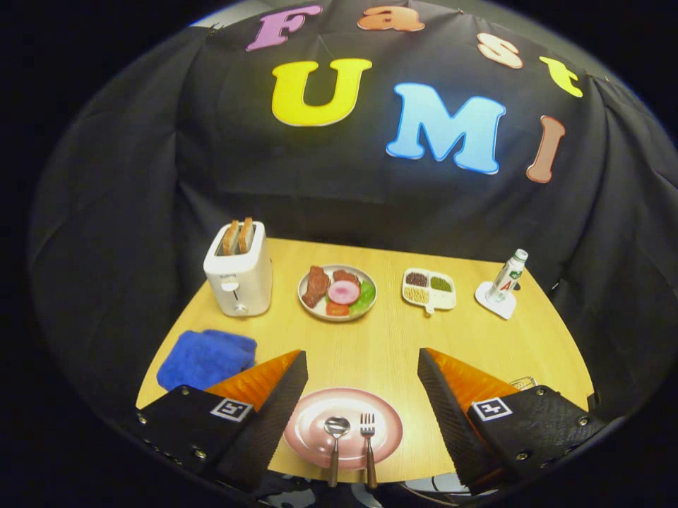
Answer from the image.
Query: camera to point [361, 190] distance pls
Result: about 67 centimetres
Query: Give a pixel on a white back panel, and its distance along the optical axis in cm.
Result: white back panel not found
Query: Need depth of point [469, 298] from the camera.
Result: about 61 centimetres
Query: is there a white toaster here
Result: yep
Query: Give a pixel on the metal spoon, and its distance along the optical axis in cm.
Result: [336, 430], 27 centimetres
Query: distance from camera to the round pink plate?
Result: about 26 centimetres
